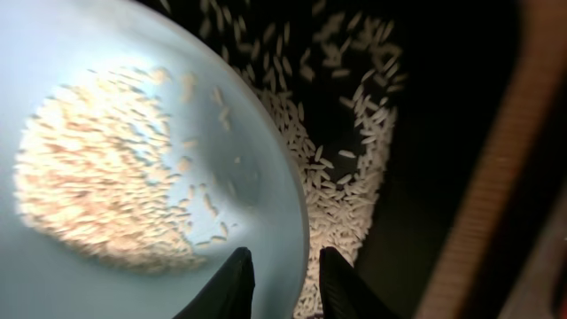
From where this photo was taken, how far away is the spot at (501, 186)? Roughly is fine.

0.12 m

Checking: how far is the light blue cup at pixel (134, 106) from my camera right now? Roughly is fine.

0.11 m

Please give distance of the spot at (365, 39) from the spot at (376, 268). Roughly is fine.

0.10 m

